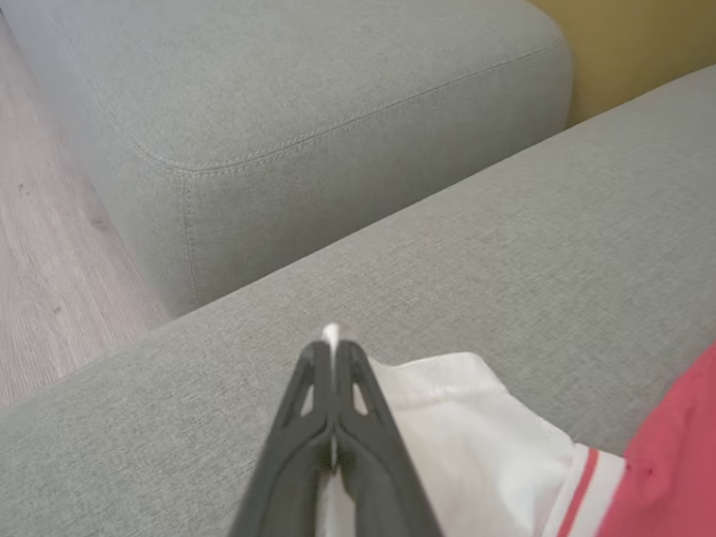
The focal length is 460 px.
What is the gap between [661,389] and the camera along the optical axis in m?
0.212

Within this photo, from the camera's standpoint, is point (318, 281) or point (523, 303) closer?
point (523, 303)

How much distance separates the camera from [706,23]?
59.2 centimetres

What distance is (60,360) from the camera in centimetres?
62.8

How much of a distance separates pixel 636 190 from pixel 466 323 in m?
0.170

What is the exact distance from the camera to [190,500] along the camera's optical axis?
178mm

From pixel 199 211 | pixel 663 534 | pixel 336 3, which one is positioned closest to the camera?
pixel 663 534

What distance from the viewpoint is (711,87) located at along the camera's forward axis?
0.456 meters

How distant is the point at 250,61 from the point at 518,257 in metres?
0.330

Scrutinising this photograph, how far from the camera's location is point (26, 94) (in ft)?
3.627

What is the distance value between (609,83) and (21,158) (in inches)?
42.40

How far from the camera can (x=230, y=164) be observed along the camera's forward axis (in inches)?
15.75

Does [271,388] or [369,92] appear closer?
[271,388]

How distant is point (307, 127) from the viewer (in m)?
0.429

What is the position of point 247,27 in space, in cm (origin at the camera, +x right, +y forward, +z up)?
(-11.5, 49.4, 24.9)

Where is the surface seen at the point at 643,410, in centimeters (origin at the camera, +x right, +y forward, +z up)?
(12.7, 20.4, -6.3)

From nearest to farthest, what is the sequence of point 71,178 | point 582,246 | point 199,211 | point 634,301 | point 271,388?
point 271,388 → point 634,301 → point 582,246 → point 199,211 → point 71,178

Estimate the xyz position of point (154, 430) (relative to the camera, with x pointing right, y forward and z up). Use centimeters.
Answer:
(-9.4, 20.3, -7.5)

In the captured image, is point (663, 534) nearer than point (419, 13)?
Yes

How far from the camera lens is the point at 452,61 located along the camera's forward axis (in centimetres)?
50.4

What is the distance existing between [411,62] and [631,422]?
40.3 cm

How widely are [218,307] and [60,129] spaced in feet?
3.250

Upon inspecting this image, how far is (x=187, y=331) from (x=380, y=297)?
11.1cm
